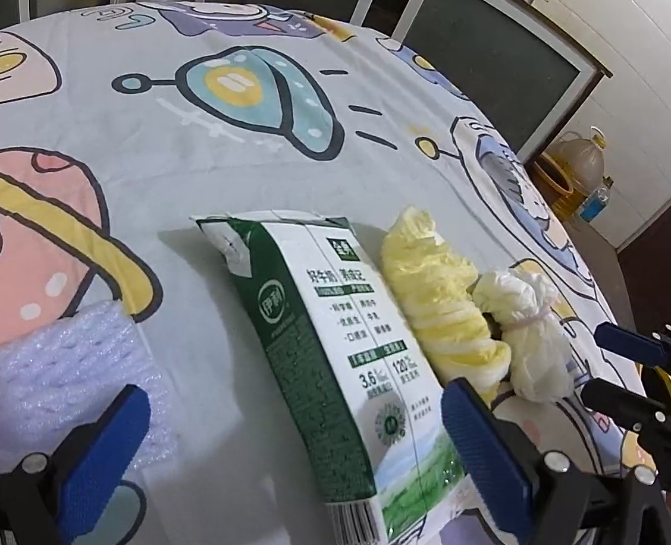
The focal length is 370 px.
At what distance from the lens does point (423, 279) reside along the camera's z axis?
155 mm

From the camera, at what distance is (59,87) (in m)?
0.18

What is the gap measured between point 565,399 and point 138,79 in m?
0.38

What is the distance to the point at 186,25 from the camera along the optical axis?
28.4 centimetres

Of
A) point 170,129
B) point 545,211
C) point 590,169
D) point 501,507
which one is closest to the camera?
point 501,507

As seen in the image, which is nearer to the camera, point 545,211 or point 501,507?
point 501,507

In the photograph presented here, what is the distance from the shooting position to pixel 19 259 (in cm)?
12.0

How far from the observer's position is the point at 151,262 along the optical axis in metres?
0.15

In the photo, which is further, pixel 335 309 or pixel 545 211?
pixel 545 211

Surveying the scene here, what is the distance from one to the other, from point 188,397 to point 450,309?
0.11 meters

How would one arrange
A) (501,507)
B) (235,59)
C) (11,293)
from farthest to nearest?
(235,59)
(11,293)
(501,507)

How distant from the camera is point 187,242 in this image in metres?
0.16

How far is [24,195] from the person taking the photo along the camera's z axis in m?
0.14

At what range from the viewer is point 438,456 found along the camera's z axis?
0.420ft

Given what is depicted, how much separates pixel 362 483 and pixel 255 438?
4.6 centimetres

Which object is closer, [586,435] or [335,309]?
[335,309]

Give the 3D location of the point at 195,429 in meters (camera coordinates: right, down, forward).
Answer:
(-0.051, 0.058, 0.119)

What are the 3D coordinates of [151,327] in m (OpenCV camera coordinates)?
(-0.073, 0.022, 0.133)

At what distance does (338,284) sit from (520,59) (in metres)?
1.18

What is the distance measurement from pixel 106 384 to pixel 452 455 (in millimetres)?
138

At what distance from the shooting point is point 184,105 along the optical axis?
215 millimetres

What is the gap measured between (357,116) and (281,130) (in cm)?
8.2

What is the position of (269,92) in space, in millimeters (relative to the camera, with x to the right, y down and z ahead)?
(-48, -141, 257)
